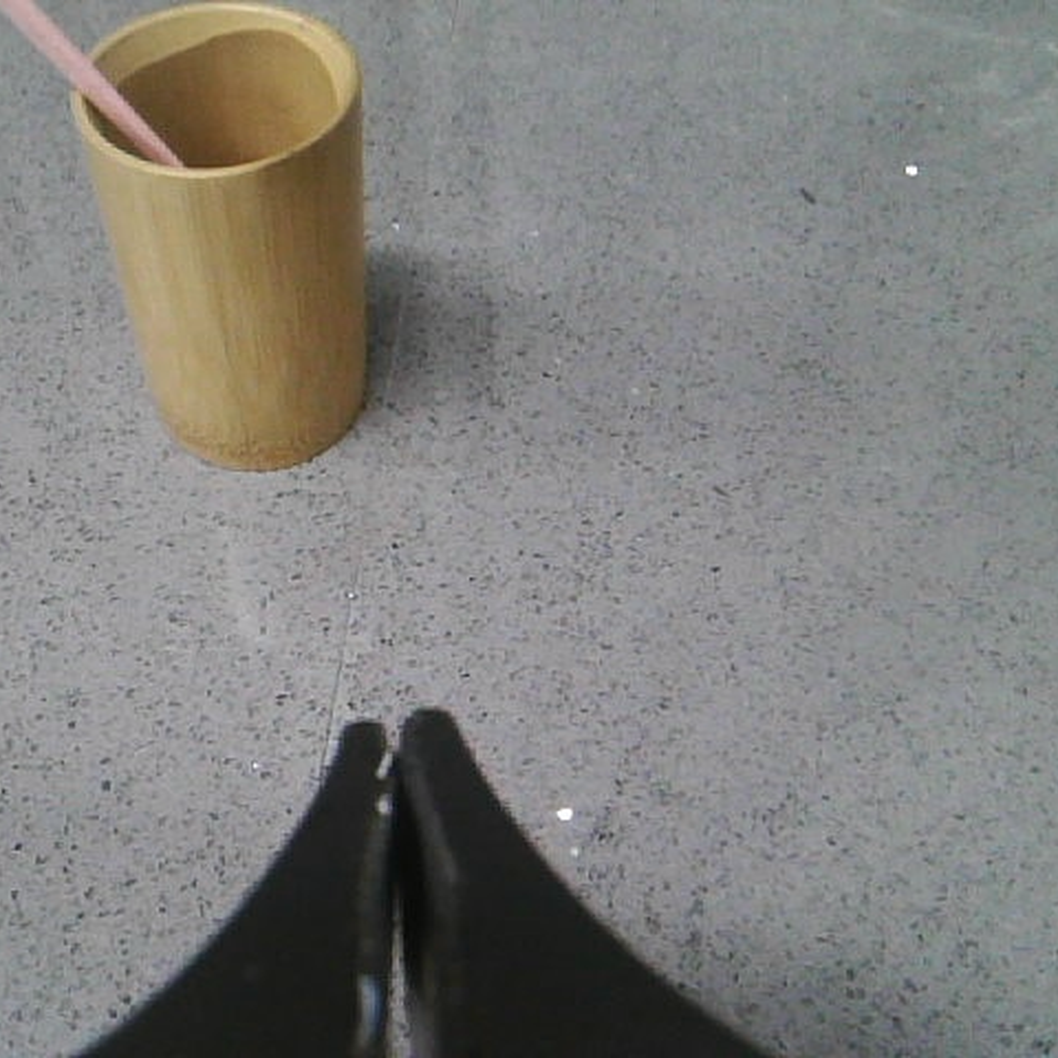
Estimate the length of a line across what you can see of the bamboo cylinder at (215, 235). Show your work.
Actual span ≈ 7.5 cm
Endpoints: (111, 238), (362, 233)
Apparent span = √((362 - 111)² + (238 - 233)²) = 251 px
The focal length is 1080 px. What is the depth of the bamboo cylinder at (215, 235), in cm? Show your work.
Depth = focal length × actual span / apparent span = 1080 × 7.5 / 251 = 32.3 cm
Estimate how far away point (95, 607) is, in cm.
35.2
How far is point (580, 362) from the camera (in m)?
0.418
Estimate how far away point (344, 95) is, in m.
0.309
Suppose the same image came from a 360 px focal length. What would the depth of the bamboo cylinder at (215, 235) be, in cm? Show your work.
Depth = focal length × actual span / apparent span = 360 × 7.5 / 251 = 10.8 cm
